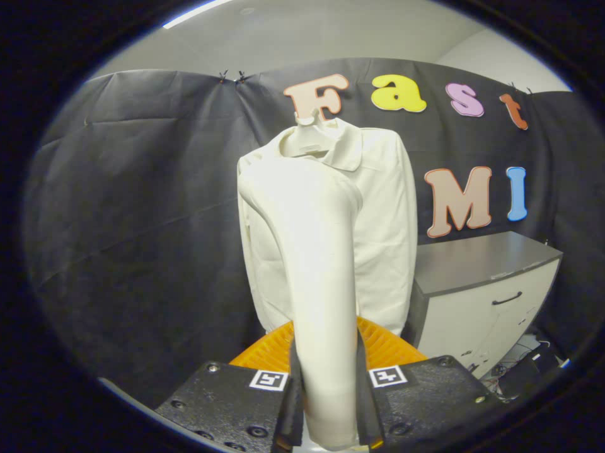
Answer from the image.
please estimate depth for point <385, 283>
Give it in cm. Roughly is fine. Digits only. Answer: 41
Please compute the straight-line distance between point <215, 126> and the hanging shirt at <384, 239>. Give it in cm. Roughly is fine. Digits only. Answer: 73
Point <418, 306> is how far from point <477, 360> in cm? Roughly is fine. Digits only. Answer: 52
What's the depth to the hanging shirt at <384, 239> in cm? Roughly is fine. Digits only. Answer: 40
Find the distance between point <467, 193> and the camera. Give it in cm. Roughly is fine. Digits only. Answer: 63
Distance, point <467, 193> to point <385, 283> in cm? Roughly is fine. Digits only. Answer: 62
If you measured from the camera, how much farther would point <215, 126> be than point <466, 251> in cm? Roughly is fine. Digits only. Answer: 14
